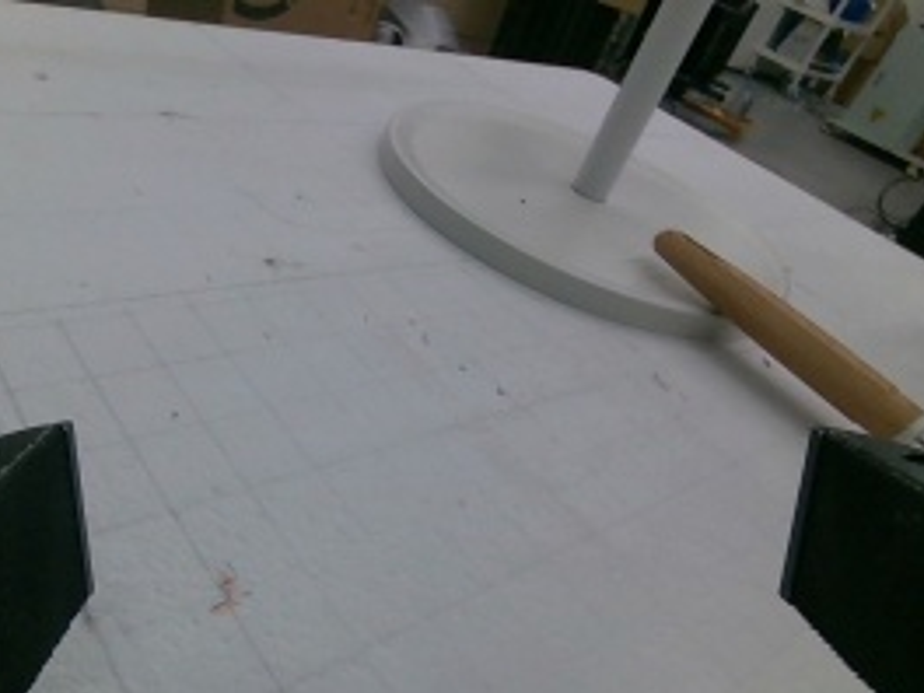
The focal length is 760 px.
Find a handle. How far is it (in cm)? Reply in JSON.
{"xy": [782, 330], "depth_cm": 28.4}
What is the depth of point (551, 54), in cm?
276.2
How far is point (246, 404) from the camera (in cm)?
19.8
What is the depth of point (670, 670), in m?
0.169
